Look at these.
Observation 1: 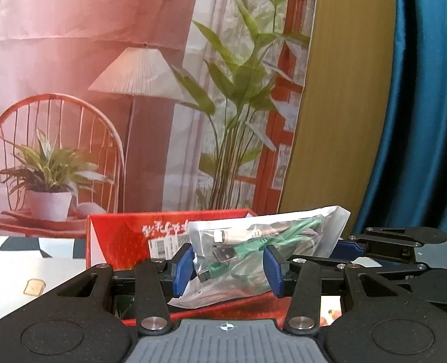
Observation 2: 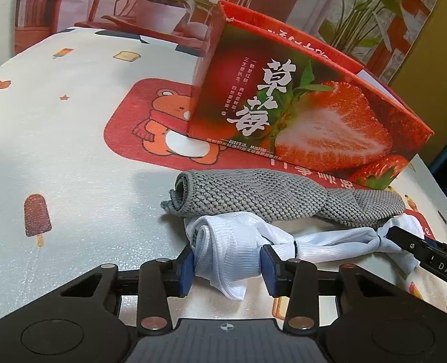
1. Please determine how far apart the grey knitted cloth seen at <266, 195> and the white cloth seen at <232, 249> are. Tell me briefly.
They're about 62 millimetres apart.
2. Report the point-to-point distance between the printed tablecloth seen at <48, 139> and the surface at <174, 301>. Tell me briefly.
Just about 185 millimetres.
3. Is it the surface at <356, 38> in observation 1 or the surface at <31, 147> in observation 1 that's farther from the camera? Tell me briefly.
The surface at <356, 38> in observation 1 lies farther out.
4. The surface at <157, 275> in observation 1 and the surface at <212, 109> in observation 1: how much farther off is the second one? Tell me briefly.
Around 567 millimetres deeper.
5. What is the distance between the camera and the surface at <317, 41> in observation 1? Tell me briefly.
685 millimetres, roughly.
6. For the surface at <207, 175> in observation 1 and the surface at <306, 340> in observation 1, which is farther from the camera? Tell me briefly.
The surface at <207, 175> in observation 1 is more distant.
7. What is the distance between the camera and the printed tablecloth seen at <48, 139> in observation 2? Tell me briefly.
Its depth is about 192 millimetres.
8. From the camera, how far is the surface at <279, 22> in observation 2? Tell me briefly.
The camera is 352 millimetres from the surface at <279, 22> in observation 2.
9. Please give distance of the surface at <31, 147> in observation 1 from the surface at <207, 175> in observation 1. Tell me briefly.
~501 millimetres
